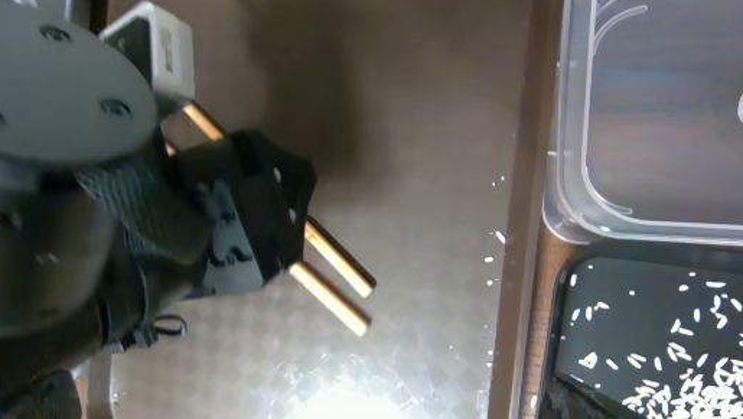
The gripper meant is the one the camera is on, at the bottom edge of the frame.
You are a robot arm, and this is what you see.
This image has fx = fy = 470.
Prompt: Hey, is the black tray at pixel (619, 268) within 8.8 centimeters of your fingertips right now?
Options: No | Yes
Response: No

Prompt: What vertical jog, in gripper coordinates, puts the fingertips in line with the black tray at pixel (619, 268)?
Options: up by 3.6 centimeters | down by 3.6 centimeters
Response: down by 3.6 centimeters

